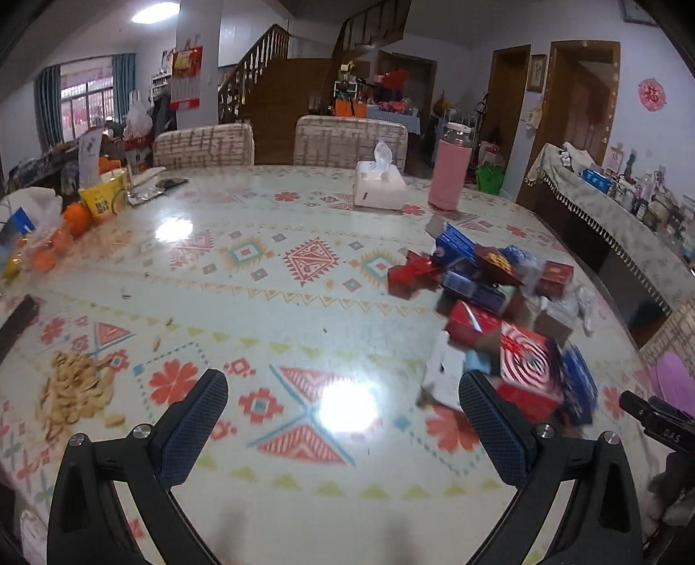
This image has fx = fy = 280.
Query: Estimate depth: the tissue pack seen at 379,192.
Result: 19.1 inches or so.
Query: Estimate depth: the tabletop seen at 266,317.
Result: 10.9 inches or so.
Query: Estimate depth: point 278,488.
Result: 5.8 inches or so.
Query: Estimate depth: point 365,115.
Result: 97.6 inches or so.
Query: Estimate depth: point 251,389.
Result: 8.2 inches or so.
